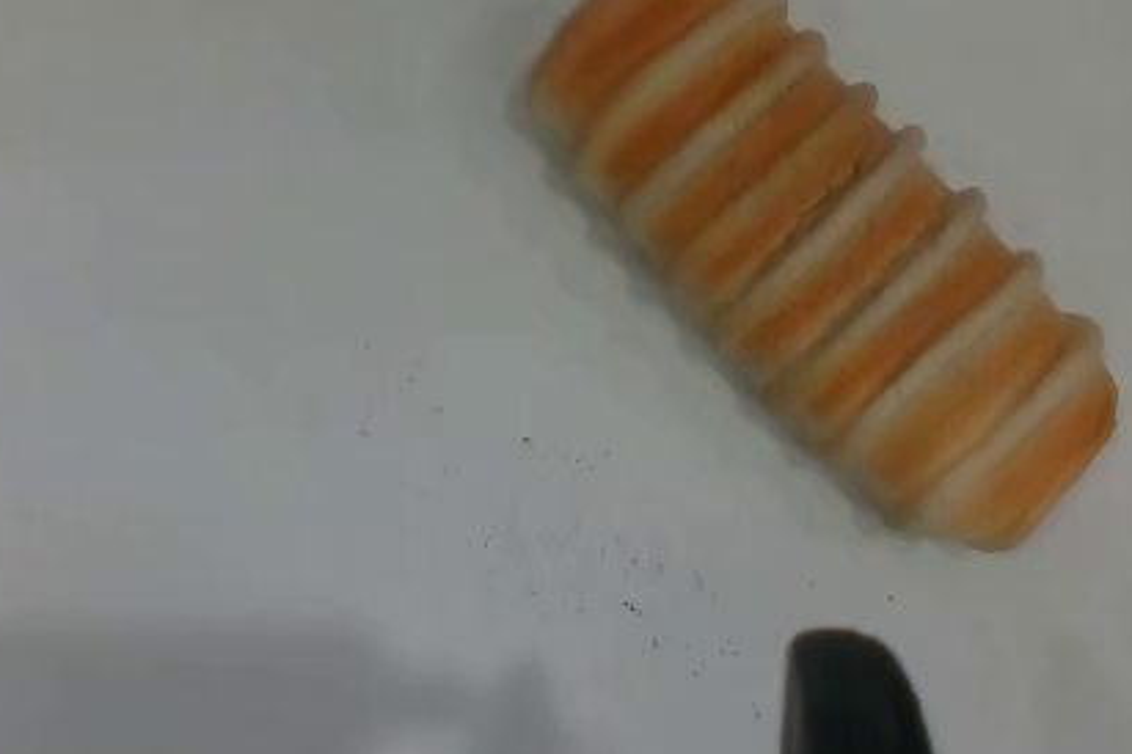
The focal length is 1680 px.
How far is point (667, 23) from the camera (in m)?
0.313
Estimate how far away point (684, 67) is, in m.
0.311
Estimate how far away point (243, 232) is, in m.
0.333
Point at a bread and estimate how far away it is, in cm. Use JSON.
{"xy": [907, 342], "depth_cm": 31.4}
